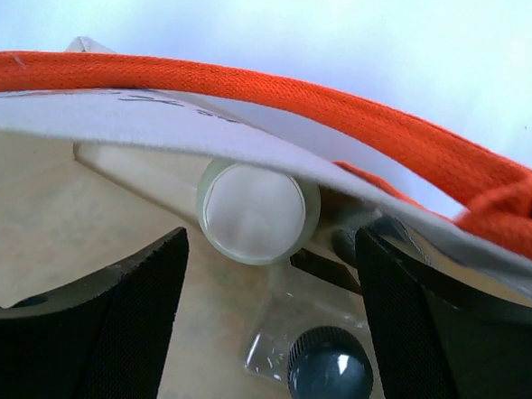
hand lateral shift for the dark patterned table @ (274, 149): Not found.
side shift to align with the dark ribbed lid @ (332, 365): 2.5 cm to the right.
